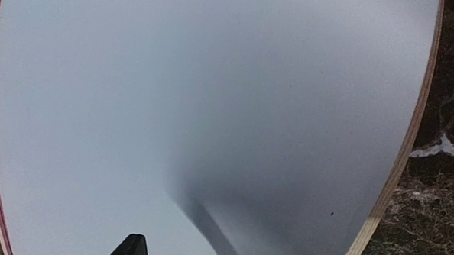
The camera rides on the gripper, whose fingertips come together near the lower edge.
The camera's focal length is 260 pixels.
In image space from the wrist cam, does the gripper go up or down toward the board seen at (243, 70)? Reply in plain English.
Go up.
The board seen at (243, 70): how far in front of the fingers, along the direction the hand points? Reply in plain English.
Roughly 0.054 meters ahead of the tips.
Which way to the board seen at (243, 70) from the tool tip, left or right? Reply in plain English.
Easy: right.
